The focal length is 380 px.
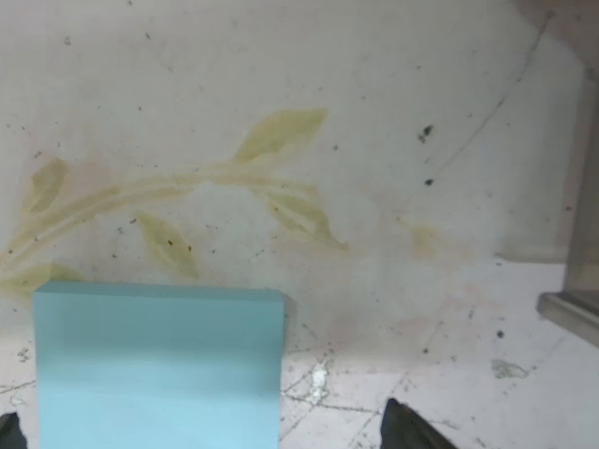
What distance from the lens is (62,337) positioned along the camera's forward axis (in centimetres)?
10.2

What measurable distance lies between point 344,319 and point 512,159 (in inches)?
2.60

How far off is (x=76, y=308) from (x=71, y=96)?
0.201ft

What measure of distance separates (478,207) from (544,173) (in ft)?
0.07

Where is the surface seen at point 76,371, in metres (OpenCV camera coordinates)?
(-0.069, 0.043, 0.104)

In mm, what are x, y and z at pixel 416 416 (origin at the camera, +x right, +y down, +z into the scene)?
(26, 43, 101)

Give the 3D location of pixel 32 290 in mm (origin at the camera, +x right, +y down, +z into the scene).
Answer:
(-88, 21, 107)

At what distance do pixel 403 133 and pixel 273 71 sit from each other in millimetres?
42

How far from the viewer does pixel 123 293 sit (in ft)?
0.35

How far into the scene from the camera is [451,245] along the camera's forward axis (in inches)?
5.18

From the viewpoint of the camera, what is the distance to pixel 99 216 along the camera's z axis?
0.355ft

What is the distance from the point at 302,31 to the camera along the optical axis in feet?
0.37

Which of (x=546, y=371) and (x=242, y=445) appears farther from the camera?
(x=546, y=371)

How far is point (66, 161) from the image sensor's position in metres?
0.10

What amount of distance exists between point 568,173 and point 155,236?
12.4cm

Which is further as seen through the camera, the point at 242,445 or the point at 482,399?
the point at 482,399

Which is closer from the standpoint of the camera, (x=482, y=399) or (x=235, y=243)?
(x=235, y=243)

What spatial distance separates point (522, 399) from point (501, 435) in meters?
0.01

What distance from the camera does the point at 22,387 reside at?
0.11 m

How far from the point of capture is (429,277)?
0.432ft

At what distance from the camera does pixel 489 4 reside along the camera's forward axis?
12.2cm
